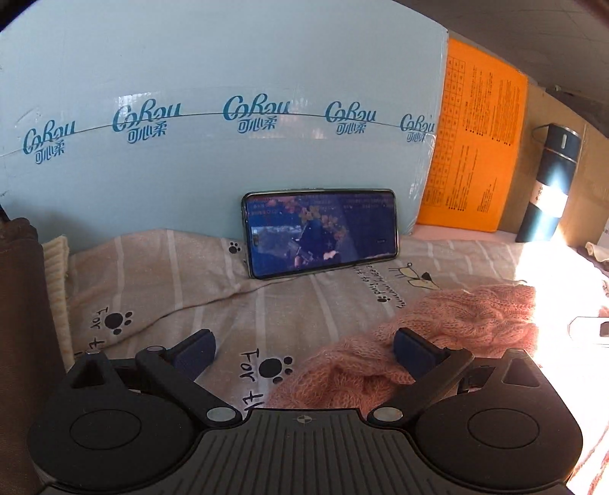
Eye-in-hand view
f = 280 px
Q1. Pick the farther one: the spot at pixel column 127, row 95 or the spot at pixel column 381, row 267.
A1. Looks like the spot at pixel column 381, row 267.

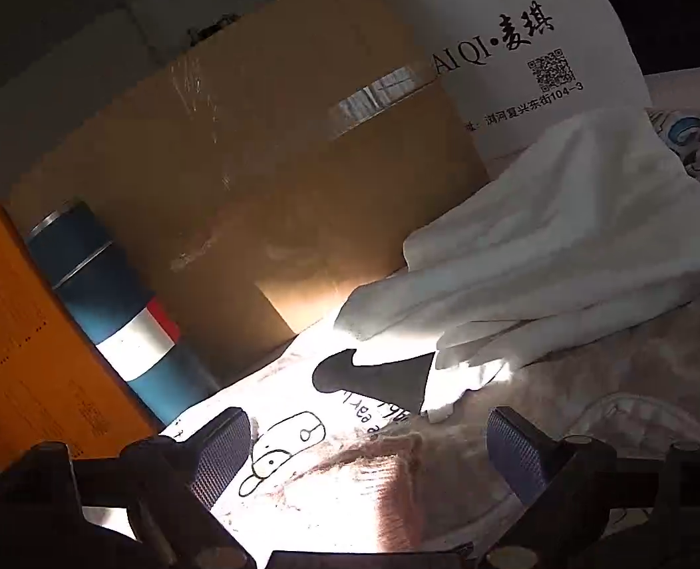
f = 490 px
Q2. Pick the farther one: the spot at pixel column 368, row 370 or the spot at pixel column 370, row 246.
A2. Looks like the spot at pixel column 370, row 246.

